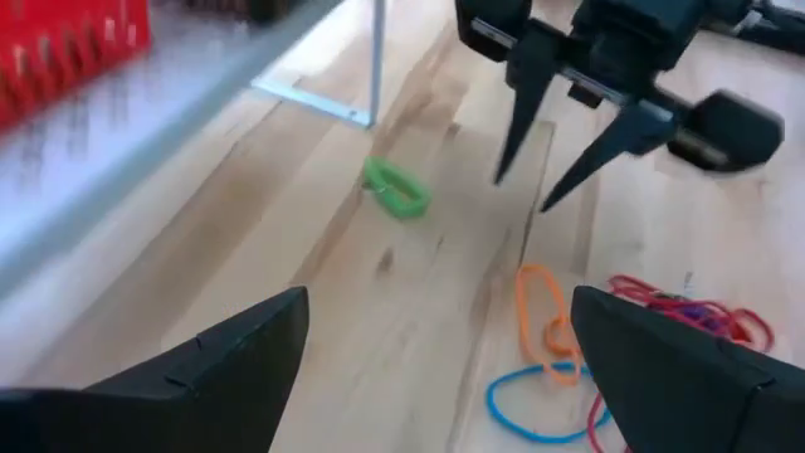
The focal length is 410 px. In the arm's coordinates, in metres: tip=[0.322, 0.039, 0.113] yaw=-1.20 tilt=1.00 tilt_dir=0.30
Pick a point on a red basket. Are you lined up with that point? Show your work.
Red basket: pixel (68, 39)
Where the gripper would land if it went straight down: (403, 414)
Offset right in the image ~ -0.118 m
Offset up in the image ~ 0.073 m
Image right, in the arm's axes = (cos(yaw), sin(yaw)) = (cos(-1.20), sin(-1.20)) = (0.362, -0.932)
Image up, in the arm's axes = (-sin(yaw), cos(yaw)) = (0.932, 0.362)
Move = offset right * image right + offset up * image up = -0.118 * (0.362, -0.932) + 0.073 * (0.932, 0.362) = (0.025, 0.136) m
Target = tip + move = (0.322, 0.039) + (0.025, 0.136) = (0.347, 0.175) m
Length of the move = sqrt(0.025**2 + 0.136**2) = 0.138 m
Lined up (within 0.02 m)? 0.138 >= 0.02, so no
